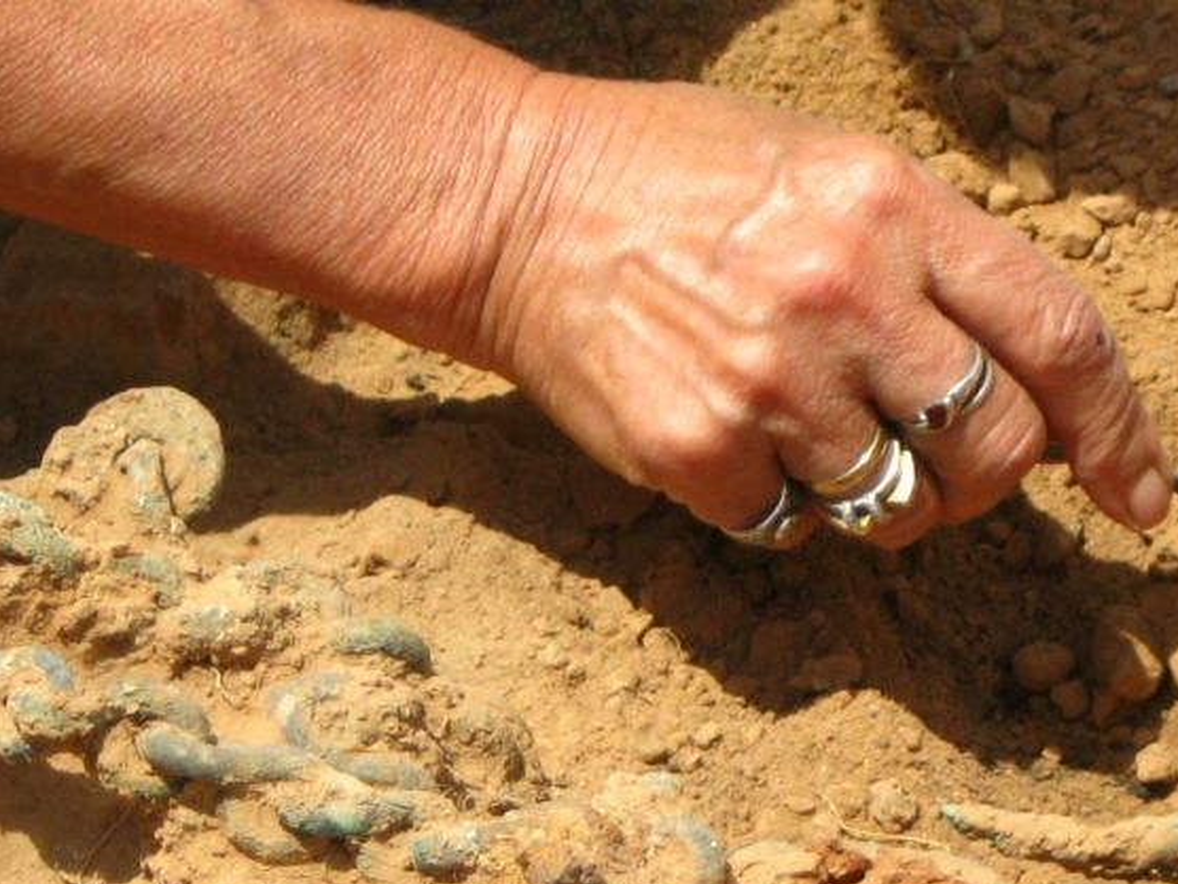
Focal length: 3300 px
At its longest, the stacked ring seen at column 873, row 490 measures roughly 2.2 cm.
